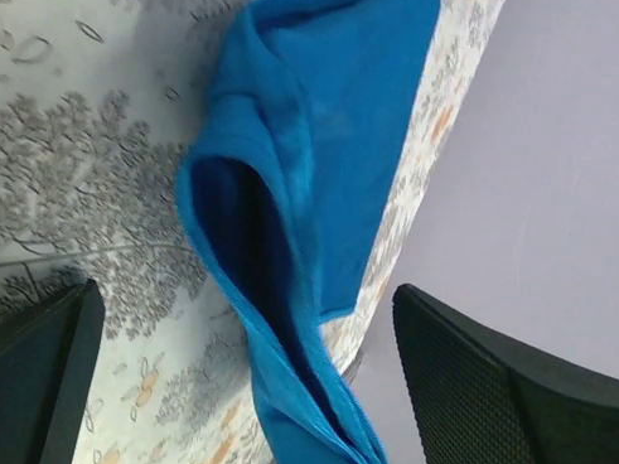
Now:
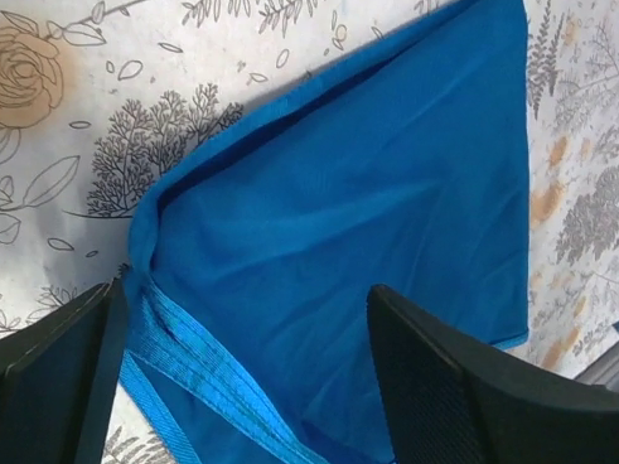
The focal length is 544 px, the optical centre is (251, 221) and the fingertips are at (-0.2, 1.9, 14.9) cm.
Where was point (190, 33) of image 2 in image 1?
[117, 18]
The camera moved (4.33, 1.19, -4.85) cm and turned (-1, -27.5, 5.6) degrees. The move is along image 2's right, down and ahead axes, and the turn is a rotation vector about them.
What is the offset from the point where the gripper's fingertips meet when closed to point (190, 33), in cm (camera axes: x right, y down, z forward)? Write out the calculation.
Same point in image 1: (117, 18)
Lens distortion: small
With the camera's turn undone = (117, 18) rotated by (1, 27.5, -5.6) degrees = (363, 10)
Parallax in x = 363 - 190 = 173 px
Pixels from centre = 363 - 251 = 112 px
Depth = (focal length * move right - pixels from centre * move ahead) / parallax = (544 * 4.33 - 112 * (-4.85)) / 173 = (2355.52 - (-543.2)) / 173 = 2898.72 / 173 = 16.8 cm
Right of the camera = (x - centre x) * depth / focal length = (190 - 251) * 16.8 / 544 = -1.9 cm
Down from the camera = (y - centre y) * depth / focal length = (33 - 221) * 16.8 / 544 = -5.8 cm
From the fingertips = (right, down, depth) - fingertips = (-1.9, -5.8, 16.8) - (-0.2, 1.9, 14.9) = (-1.7, -7.7, 1.9) cm
Between the fingers? no
